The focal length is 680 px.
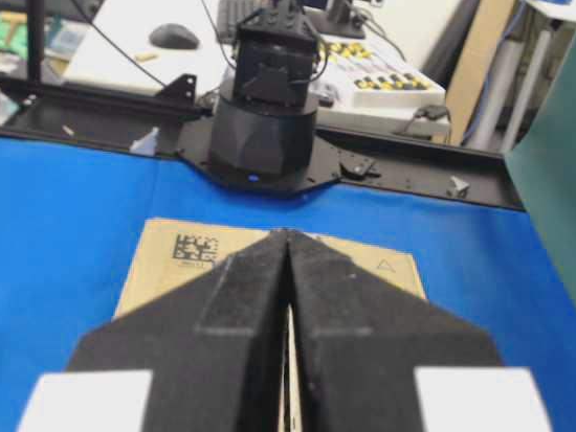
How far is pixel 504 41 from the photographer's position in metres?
2.407

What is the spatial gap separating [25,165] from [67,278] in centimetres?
21.9

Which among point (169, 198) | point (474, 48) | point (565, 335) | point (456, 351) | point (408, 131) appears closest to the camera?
point (456, 351)

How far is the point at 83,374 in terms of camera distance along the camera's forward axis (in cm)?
6.9

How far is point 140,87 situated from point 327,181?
431mm

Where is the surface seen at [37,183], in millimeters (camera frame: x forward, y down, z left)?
(737, -35, 271)

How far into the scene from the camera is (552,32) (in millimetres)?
2255

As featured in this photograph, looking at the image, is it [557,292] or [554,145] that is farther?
[554,145]

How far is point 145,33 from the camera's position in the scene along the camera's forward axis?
1356mm

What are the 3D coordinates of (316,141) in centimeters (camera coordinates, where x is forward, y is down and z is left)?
(91.4, -10.0, -3.9)

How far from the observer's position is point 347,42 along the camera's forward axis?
1448 millimetres

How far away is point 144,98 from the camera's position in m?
0.976

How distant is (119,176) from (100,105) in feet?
0.767

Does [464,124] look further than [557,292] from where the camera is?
Yes

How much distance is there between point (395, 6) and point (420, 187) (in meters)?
1.696

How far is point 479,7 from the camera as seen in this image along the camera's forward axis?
2.395m

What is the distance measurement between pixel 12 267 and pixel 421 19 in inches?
82.56

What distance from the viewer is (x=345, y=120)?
1.165 m

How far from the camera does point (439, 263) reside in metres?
0.731

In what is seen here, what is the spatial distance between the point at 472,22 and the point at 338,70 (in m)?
1.355

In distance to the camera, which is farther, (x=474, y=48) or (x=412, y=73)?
(x=474, y=48)

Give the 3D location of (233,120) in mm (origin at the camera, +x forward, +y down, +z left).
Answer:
(778, -109, 63)

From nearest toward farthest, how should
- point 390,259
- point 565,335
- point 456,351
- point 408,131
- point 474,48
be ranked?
point 456,351 → point 390,259 → point 565,335 → point 408,131 → point 474,48
